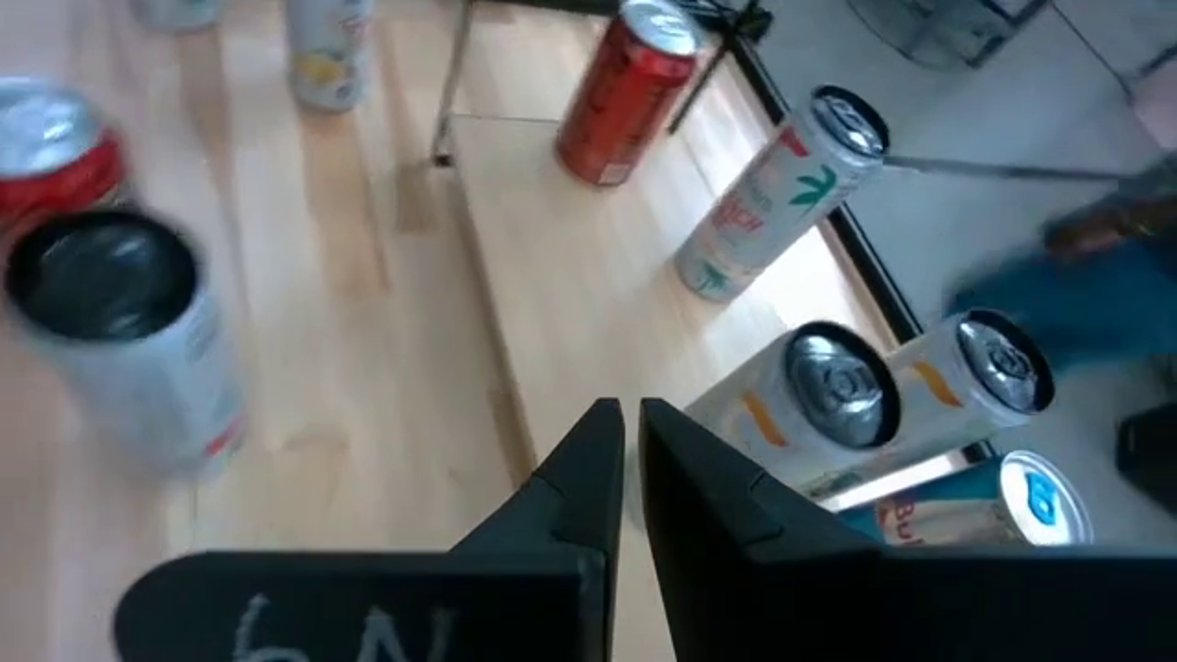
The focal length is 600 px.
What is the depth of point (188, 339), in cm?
20.6
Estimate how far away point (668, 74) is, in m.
0.37
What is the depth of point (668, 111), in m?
0.40
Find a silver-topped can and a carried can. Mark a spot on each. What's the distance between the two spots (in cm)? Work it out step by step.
Silver-topped can: at (802, 407), depth ≈ 21.8 cm
Carried can: at (113, 306), depth ≈ 19.1 cm
Gap in the image plane ≈ 23.5 cm
Depth gap = 21.8 - 19.1 = 2.7 cm
Total distance = sqrt(gap in the image plane^2 + depth gap^2) = sqrt(23.5^2 + 2.7^2) = 23.7 cm
